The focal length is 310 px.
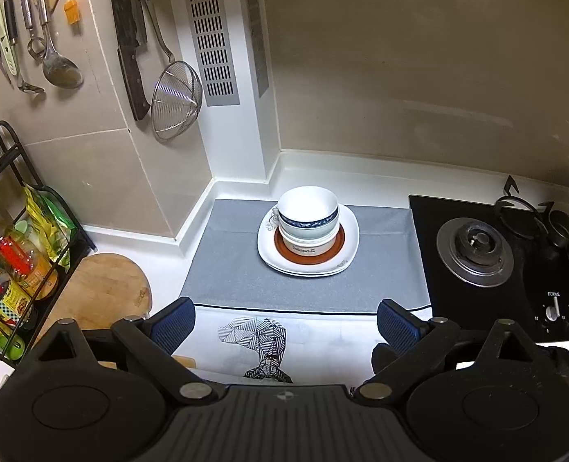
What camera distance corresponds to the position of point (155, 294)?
2.017ft

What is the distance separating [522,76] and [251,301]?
2.750ft

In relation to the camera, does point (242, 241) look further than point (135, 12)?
Yes

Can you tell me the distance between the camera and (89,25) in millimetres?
315

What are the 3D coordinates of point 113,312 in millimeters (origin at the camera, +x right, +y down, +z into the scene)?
(-368, 176, 573)

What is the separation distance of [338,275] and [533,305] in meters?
0.452

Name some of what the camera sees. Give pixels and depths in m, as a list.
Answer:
- wooden board [105,291]: 0.607 m
- patterned white cloth [261,336]: 0.525 m
- grey mat [228,267]: 0.644 m
- strainer [177,99]: 0.506 m
- gas hob [477,246]: 0.586 m
- bottle rack [82,245]: 0.690 m

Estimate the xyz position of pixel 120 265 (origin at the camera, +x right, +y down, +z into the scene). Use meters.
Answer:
(-0.391, 0.082, 0.658)

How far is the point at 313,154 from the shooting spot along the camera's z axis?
838mm

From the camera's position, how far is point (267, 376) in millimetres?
465

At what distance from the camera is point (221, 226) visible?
28.56 inches

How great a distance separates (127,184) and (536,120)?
101.7cm

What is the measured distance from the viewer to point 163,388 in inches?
2.44

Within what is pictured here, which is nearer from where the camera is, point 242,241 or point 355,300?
point 355,300

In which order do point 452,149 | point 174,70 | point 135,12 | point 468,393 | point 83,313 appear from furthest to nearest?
point 452,149
point 83,313
point 174,70
point 135,12
point 468,393

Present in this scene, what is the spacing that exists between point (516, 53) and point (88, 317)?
3.843ft

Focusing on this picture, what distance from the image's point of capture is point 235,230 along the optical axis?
715 millimetres

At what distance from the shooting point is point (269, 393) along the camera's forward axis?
0.061m
